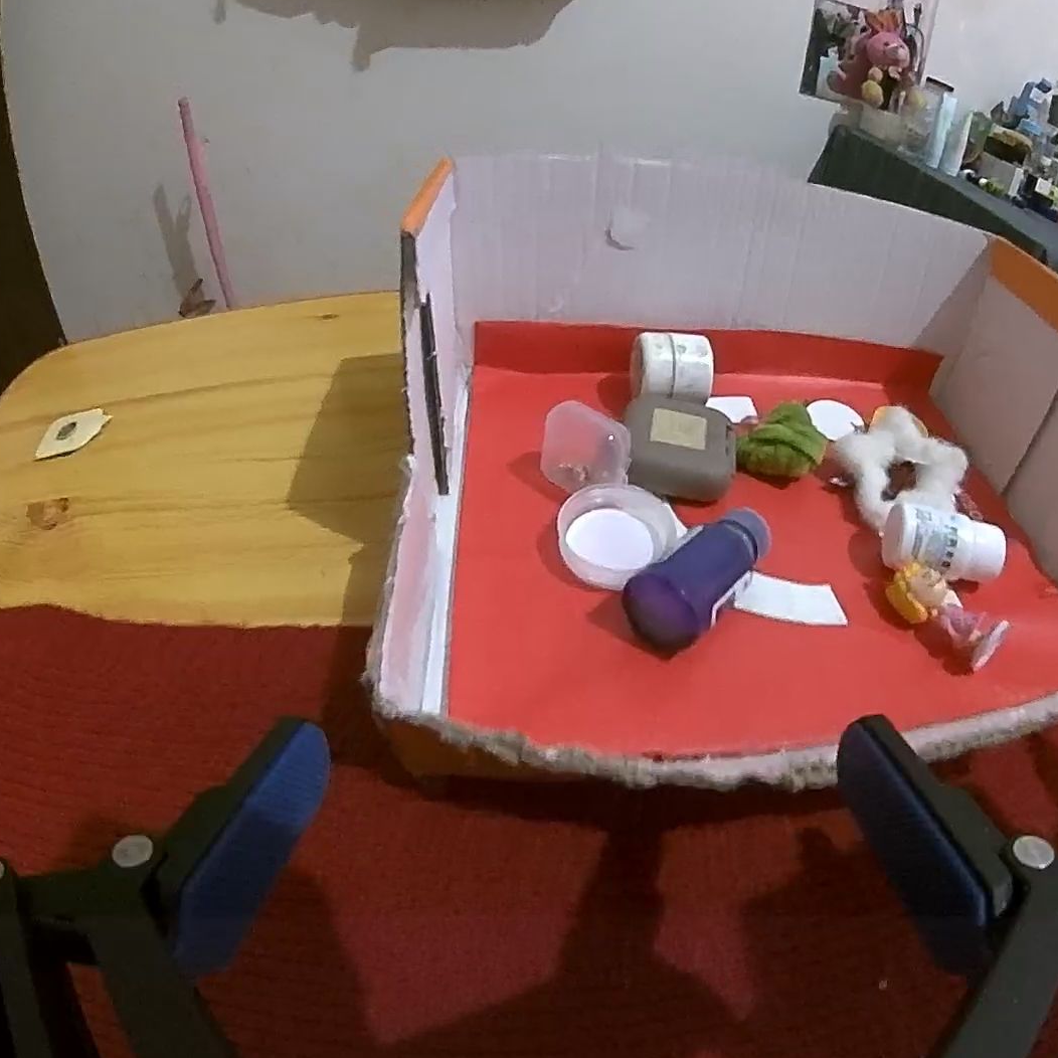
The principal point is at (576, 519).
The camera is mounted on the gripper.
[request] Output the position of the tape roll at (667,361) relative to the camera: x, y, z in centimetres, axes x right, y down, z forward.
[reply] (3.6, -7.7, 25.1)
